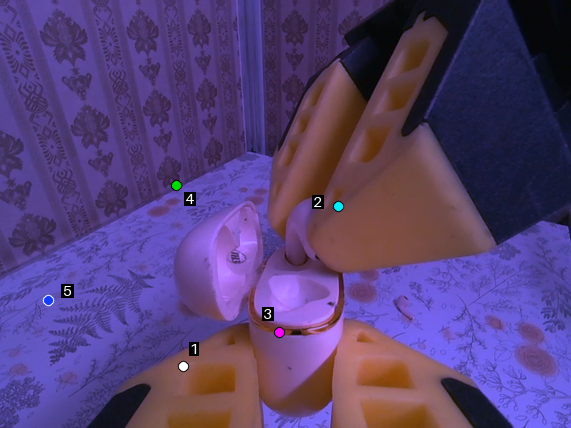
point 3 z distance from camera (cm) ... 7.0
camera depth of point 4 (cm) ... 78.1
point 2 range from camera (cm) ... 8.0
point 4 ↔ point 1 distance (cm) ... 75.7
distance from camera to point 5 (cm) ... 45.4
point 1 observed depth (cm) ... 6.6
